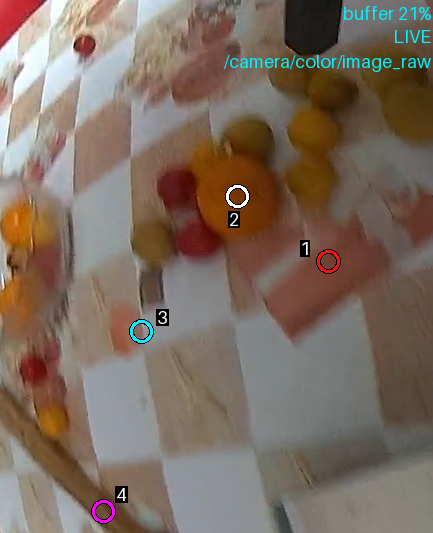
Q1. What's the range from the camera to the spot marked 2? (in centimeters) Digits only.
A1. 20.1

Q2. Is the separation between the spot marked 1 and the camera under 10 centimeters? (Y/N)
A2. N

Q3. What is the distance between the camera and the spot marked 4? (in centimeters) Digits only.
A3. 26.5

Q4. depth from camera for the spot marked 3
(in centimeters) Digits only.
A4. 27.0

